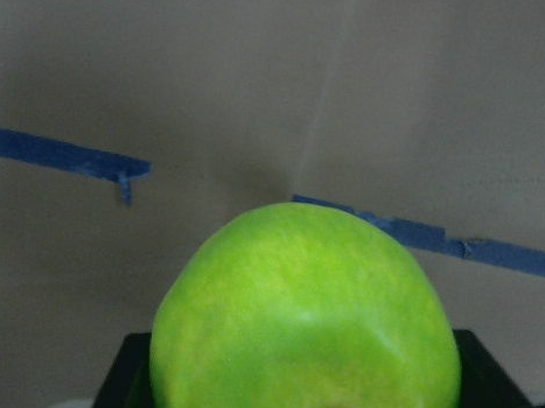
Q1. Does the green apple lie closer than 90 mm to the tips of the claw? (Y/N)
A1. Y

